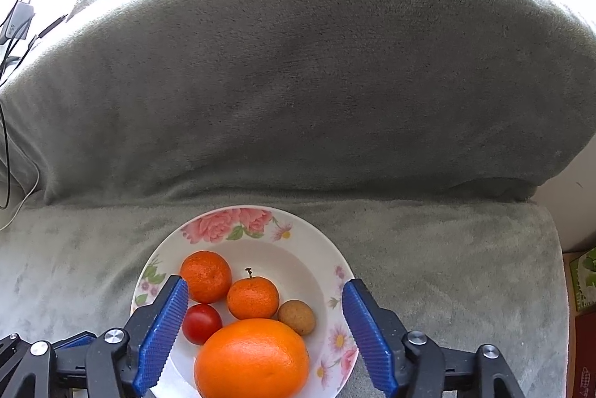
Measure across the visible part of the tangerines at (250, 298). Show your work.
Actual size ≈ 3.6 cm
Opposite edges: (231, 286), (275, 313)
Size in pixels = sqrt((275 - 231)^2 + (313 - 286)^2) = 52 px
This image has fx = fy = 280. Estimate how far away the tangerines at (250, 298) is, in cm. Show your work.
Distance = focal length * actual size / size in pixels = 280 * 3.6 / 52 = 19.4 cm
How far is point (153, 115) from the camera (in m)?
0.198
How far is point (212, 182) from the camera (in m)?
0.271
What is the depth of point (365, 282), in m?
0.198
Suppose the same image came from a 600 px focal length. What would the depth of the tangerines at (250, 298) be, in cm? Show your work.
Distance = focal length * actual size / size in pixels = 600 * 3.6 / 52 = 41.5 cm
